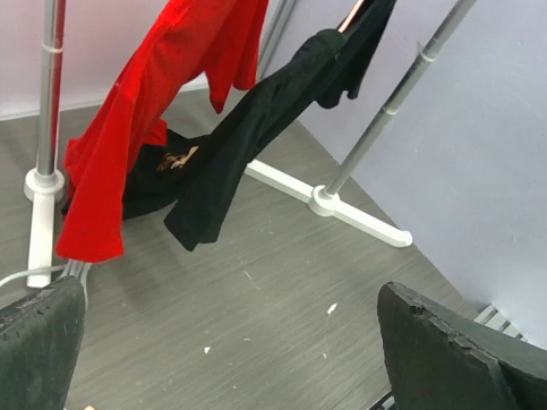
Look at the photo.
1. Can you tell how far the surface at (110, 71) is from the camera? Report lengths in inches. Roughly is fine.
Somewhere near 36 inches.
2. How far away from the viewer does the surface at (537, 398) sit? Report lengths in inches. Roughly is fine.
About 3 inches.
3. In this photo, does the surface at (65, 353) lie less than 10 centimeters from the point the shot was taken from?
no
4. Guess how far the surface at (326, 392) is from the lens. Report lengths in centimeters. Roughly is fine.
Roughly 70 centimeters.
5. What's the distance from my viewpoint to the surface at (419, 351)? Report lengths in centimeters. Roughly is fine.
It's about 11 centimeters away.
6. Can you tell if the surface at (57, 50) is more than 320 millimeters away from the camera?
yes
